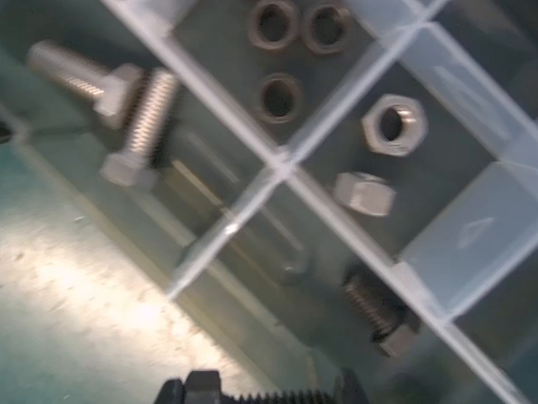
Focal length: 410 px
**Question:** Which side of the silver nut at 396,117 is the inner side, facing the silver bolt at 107,87, in the image, right or left?
**Answer:** left

**Question:** If this photo were mirrored horizontally, which would appear on the left, the silver nut at 396,117 or the silver bolt at 107,87?
**Answer:** the silver nut

